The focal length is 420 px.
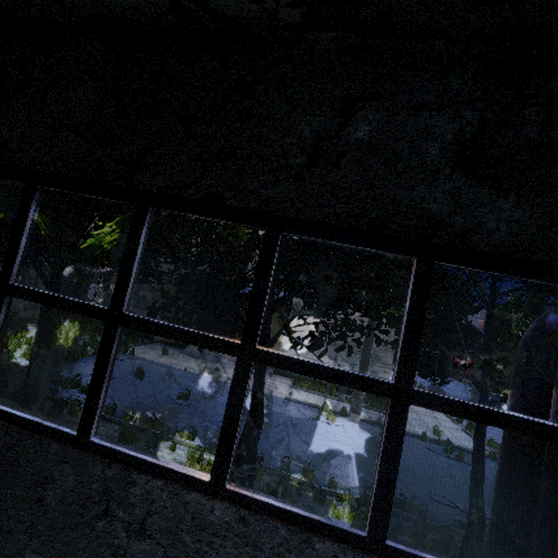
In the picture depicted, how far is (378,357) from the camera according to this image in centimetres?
2575

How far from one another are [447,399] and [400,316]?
23.0 ft

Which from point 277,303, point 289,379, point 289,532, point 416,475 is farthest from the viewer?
point 289,379

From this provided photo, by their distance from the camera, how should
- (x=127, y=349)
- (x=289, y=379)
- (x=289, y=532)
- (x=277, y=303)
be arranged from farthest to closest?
1. (x=289, y=379)
2. (x=127, y=349)
3. (x=277, y=303)
4. (x=289, y=532)

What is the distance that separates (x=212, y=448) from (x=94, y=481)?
27.5 ft

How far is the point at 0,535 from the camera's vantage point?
3814 mm

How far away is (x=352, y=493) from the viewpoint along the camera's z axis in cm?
1175

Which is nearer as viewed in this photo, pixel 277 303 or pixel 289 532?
pixel 289 532

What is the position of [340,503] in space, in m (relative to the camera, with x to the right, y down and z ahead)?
(1.39, 5.36, 10.92)

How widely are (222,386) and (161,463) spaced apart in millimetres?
16352

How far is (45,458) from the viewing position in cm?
382

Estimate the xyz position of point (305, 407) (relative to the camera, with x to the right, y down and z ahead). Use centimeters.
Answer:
(104, 564, 1970)

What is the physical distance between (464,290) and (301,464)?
720cm

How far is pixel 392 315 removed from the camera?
8167 millimetres

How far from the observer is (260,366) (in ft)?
32.0

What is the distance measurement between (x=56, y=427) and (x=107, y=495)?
2.56 ft

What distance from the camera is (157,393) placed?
621 inches

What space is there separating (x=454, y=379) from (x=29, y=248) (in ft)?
170

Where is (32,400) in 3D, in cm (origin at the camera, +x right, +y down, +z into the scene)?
(-621, 301, 1012)

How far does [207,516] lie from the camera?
3.65 metres

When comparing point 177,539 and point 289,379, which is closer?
point 177,539

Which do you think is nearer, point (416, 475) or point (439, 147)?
point (439, 147)

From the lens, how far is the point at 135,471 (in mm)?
3744
